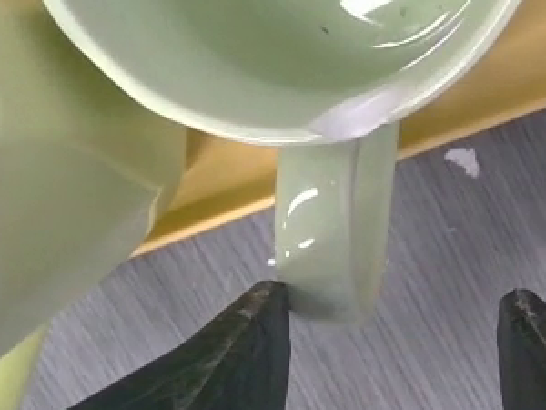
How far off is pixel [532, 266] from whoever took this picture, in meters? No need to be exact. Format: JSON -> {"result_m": 0.21}
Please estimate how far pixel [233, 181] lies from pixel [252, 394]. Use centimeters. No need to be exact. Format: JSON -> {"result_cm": 12}
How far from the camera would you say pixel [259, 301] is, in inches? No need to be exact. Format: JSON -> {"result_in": 5}
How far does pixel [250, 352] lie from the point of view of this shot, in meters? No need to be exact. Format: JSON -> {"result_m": 0.11}
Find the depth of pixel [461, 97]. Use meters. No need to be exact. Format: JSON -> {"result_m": 0.20}
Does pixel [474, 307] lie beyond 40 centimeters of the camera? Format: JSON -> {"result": false}
